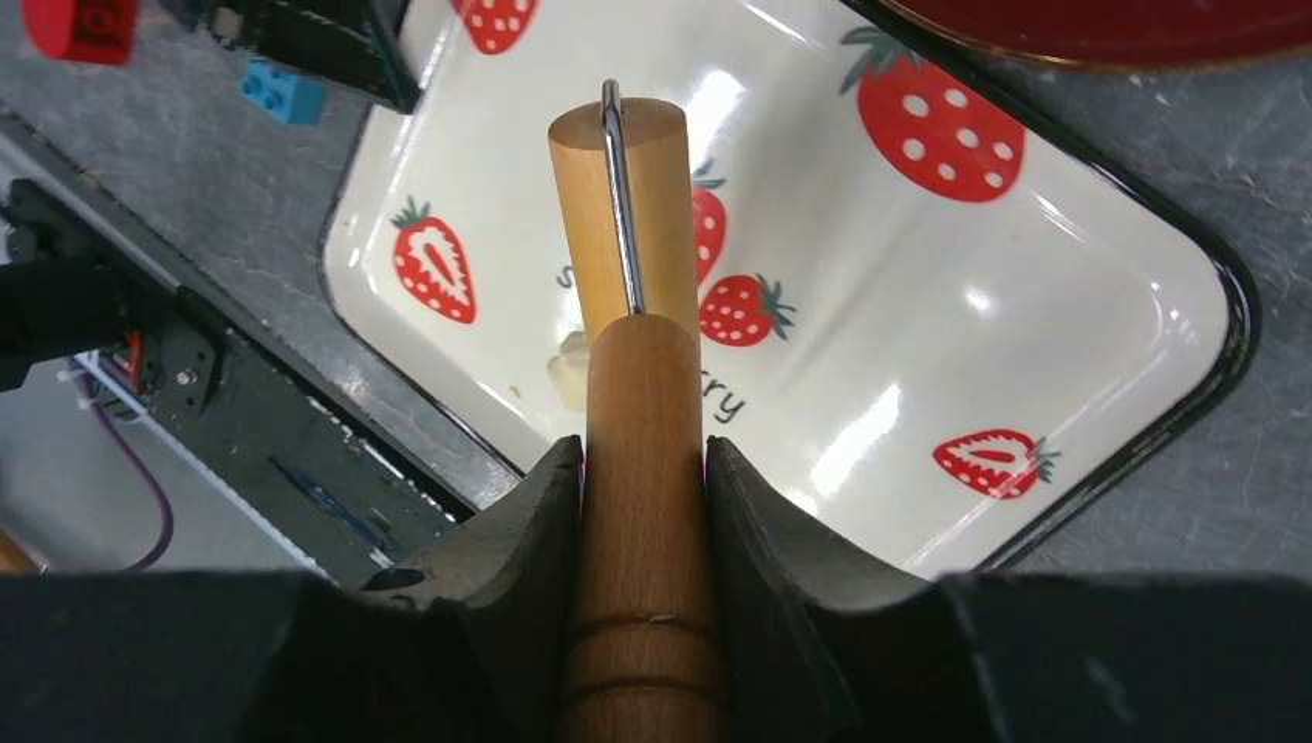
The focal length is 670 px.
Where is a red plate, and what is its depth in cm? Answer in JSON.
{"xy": [1082, 31], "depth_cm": 21.9}
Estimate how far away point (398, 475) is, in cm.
41.1
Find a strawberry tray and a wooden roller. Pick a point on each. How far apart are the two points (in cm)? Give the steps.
Strawberry tray: pixel (981, 324), depth ~ 26.2 cm
Wooden roller: pixel (644, 681), depth ~ 9.5 cm
Gap in the image plane ~ 14.5 cm
Depth gap = 26.2 - 9.5 = 16.7 cm
Straight-line distance = sqrt(gap in the image plane**2 + depth gap**2) = sqrt(14.5**2 + 16.7**2) = 22.1 cm
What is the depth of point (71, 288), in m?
0.415
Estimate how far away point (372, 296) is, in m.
0.366
